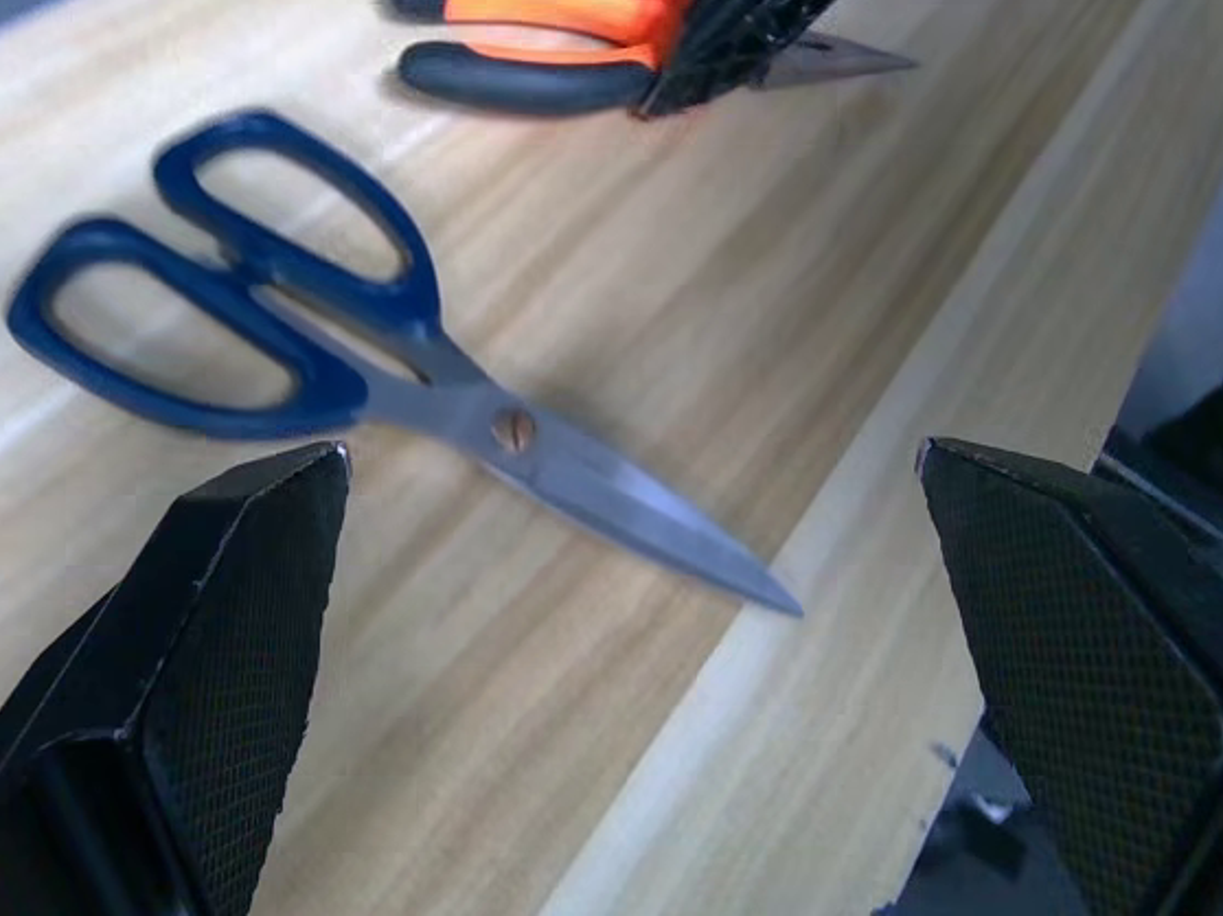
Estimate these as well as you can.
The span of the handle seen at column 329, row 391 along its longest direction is 8 centimeters.
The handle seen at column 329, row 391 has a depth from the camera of 19 centimeters.
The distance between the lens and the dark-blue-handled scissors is 19 centimeters.
